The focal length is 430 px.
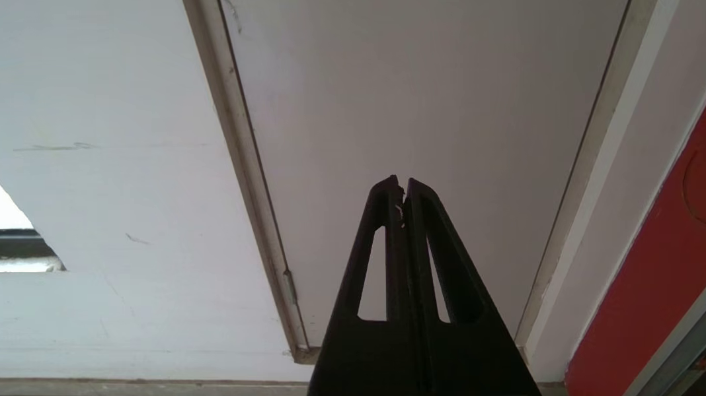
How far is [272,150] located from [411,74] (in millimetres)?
246

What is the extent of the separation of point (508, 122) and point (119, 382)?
1.20m

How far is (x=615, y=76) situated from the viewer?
0.57 m

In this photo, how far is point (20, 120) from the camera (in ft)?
2.08

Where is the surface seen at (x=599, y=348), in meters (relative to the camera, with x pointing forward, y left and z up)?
(0.830, -0.496, -0.302)

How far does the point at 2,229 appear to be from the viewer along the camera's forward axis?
2.994ft

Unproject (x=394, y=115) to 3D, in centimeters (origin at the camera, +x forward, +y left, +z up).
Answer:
(63.3, -6.1, 12.2)

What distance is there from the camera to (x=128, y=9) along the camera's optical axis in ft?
1.72

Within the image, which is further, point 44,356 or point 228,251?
point 44,356

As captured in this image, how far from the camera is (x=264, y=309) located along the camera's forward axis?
917 mm

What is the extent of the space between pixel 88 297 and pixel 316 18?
78.2 centimetres

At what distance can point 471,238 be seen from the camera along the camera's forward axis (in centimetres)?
78.6

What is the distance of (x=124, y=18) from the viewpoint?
532 mm

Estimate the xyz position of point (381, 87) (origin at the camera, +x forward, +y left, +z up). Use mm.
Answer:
(605, -40, 156)

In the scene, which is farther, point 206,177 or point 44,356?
point 44,356

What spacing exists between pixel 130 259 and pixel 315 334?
1.455 feet

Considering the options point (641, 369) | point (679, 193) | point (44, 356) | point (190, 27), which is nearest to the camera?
point (190, 27)

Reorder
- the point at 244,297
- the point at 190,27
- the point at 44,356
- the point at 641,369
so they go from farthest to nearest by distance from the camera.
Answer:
the point at 44,356
the point at 244,297
the point at 641,369
the point at 190,27

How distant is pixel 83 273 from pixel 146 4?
59.7 cm

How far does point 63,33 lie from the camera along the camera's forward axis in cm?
54.8

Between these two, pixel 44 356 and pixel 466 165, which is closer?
pixel 466 165

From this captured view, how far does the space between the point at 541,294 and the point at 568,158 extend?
1.132 ft

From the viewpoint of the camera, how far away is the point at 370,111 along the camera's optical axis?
630mm
